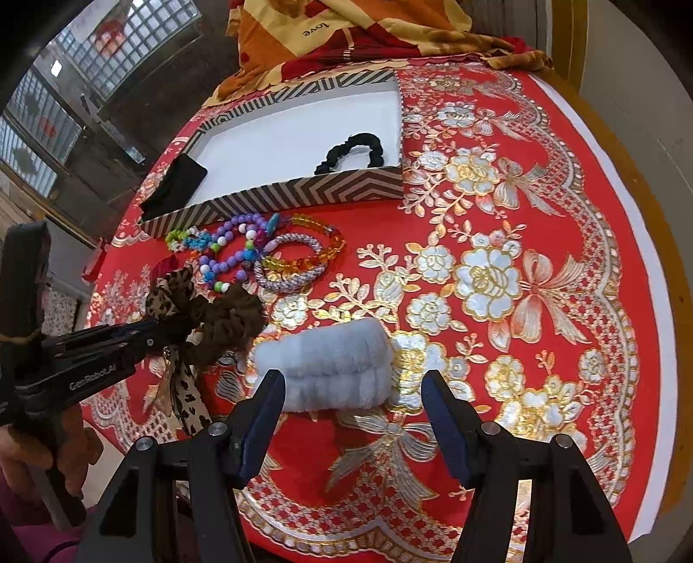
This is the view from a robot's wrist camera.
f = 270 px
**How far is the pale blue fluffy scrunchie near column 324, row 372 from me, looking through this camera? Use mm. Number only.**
133

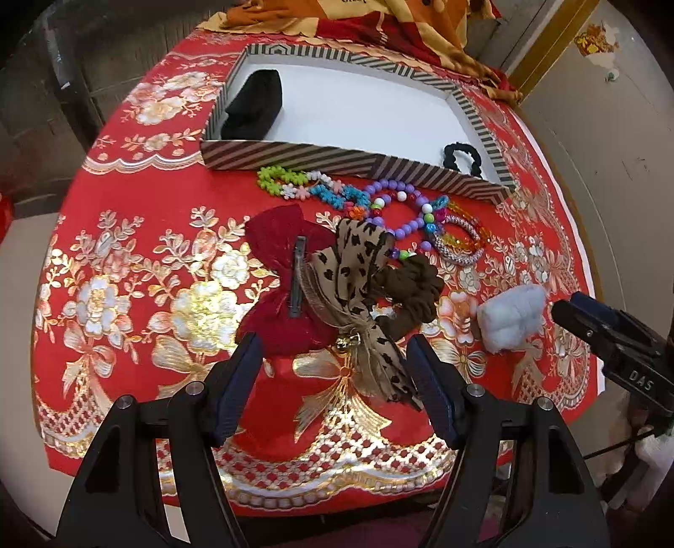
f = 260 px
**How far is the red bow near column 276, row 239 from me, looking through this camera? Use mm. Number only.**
180

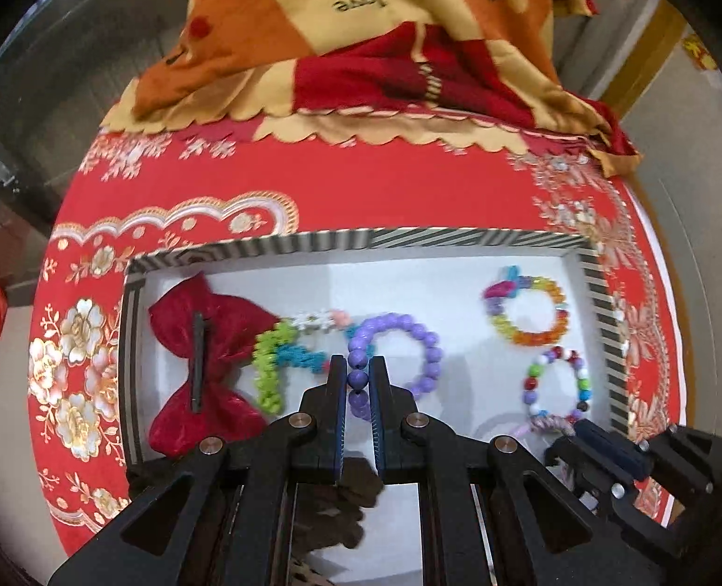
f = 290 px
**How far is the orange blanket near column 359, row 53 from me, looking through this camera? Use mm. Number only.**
229

